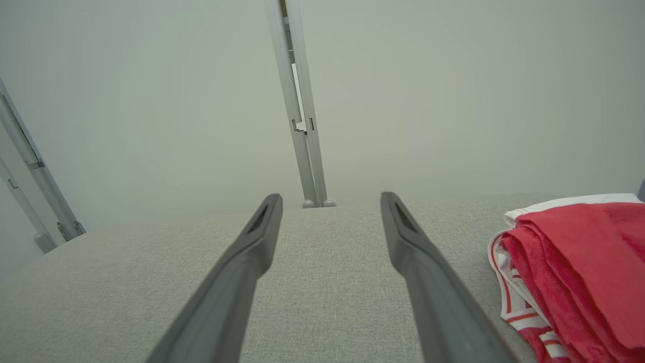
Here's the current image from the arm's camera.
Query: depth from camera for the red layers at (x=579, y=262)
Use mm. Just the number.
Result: 179
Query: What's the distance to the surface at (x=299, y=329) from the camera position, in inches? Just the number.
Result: 9.6
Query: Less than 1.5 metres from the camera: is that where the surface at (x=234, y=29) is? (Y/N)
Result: Y
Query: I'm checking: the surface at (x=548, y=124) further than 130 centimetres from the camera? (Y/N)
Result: N
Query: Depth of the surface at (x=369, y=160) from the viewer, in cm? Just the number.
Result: 73.3
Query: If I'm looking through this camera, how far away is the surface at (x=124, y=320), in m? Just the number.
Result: 0.284
